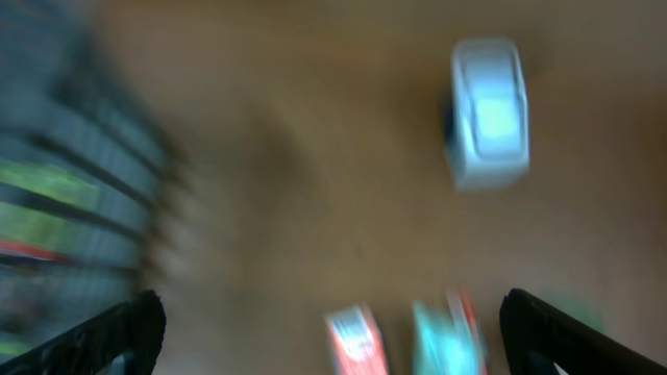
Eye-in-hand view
From the camera, how far is point (x=587, y=179)?
Answer:
501 millimetres
How far back from the lens is point (x=87, y=123)?
Answer:
426 millimetres
Between point (x=87, y=123) and point (x=298, y=98), what's the distance?
Answer:
275 millimetres
How far away from the viewer does point (x=416, y=188) sit?
Answer:
470 millimetres
How far is point (x=588, y=57) from where the picture was taken?
Answer:
488 millimetres
what depth is point (x=350, y=249) at
Answer:
437 millimetres
